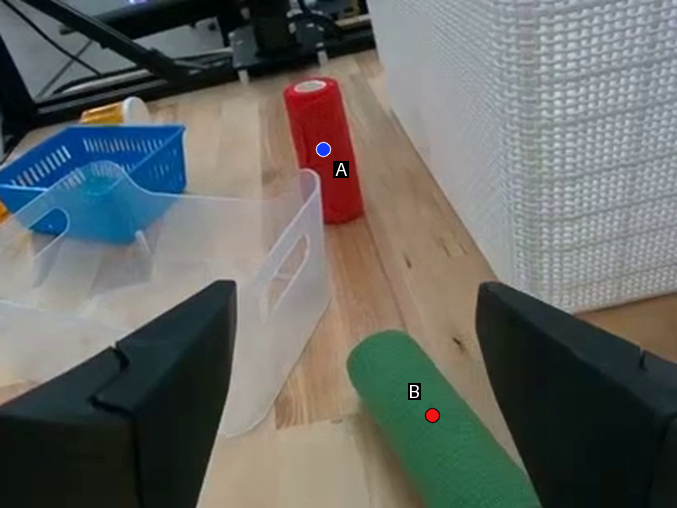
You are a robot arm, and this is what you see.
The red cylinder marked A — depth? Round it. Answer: 37 cm
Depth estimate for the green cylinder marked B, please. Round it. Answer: 22 cm
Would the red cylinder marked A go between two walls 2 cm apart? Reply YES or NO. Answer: NO
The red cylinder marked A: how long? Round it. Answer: 10 cm
